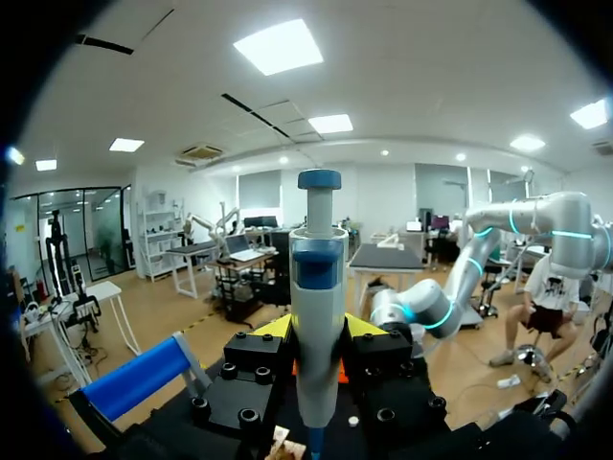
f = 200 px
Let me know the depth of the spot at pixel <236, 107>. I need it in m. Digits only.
2.05
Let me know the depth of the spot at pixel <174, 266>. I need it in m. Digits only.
2.84
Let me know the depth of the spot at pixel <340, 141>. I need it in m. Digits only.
3.49
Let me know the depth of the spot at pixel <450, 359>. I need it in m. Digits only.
1.27
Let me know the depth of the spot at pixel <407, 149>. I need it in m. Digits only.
3.55
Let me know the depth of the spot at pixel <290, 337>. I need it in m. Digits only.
0.08
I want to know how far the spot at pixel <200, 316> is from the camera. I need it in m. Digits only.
2.18
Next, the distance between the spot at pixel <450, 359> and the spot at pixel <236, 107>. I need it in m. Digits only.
3.60
